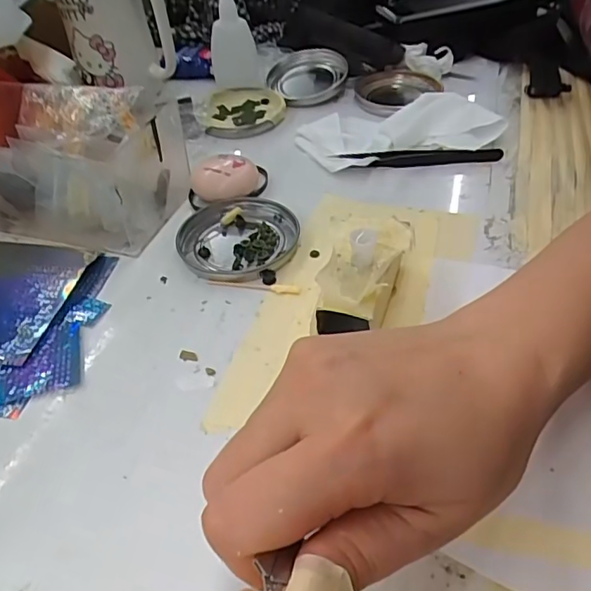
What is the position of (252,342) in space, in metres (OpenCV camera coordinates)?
(-0.024, 0.026, 0.298)

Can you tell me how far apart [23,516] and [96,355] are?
9.0 centimetres

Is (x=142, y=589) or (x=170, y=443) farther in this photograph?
(x=170, y=443)

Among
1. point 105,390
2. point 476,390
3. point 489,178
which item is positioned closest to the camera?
point 476,390

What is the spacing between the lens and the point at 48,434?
0.263 metres

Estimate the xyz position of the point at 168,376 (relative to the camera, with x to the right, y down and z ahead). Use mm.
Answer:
(-67, 43, 286)

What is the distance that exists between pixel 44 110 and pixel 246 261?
0.194 m

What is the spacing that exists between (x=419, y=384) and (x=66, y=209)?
281mm

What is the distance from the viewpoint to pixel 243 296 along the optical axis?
12.69 inches

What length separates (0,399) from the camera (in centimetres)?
28.0

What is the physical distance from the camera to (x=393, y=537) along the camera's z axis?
0.481 feet

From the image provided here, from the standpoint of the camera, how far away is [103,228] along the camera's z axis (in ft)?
1.164

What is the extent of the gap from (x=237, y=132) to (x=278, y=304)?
208 mm

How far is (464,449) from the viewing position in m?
0.151

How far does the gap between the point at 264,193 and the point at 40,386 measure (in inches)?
8.58

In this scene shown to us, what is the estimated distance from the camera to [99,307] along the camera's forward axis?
0.326 meters

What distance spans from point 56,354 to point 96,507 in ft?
0.321

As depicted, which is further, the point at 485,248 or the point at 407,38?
the point at 407,38

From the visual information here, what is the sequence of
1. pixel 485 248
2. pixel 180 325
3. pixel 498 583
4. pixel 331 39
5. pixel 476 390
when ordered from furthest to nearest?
pixel 331 39
pixel 485 248
pixel 180 325
pixel 498 583
pixel 476 390

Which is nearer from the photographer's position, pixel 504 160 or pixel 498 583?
pixel 498 583

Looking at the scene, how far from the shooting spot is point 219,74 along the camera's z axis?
537 mm

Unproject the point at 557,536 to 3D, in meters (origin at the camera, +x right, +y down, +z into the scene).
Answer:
(0.104, 0.096, 0.215)

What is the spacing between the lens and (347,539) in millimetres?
142
